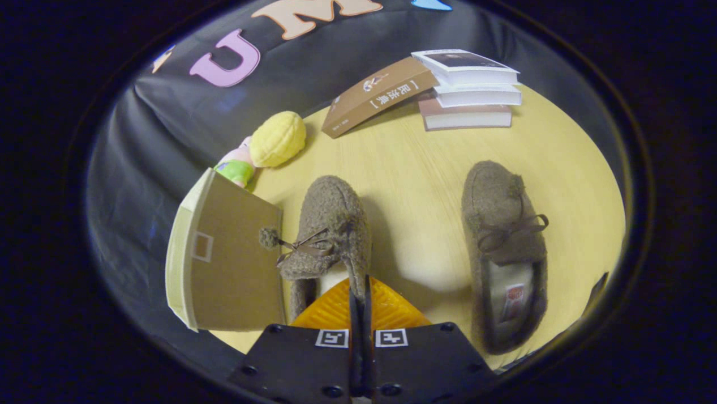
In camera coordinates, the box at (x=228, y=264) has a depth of 195 millimetres.
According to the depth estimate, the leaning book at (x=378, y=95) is 292 millimetres from the camera.
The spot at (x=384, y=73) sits 326 millimetres from the camera.
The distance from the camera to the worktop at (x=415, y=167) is 275 millimetres.
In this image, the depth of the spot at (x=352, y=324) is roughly 76 millimetres.
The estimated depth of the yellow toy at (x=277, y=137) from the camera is 370 millimetres.
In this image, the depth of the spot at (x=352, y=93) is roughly 381 millimetres.
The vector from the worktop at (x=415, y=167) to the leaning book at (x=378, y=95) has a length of 175 millimetres.
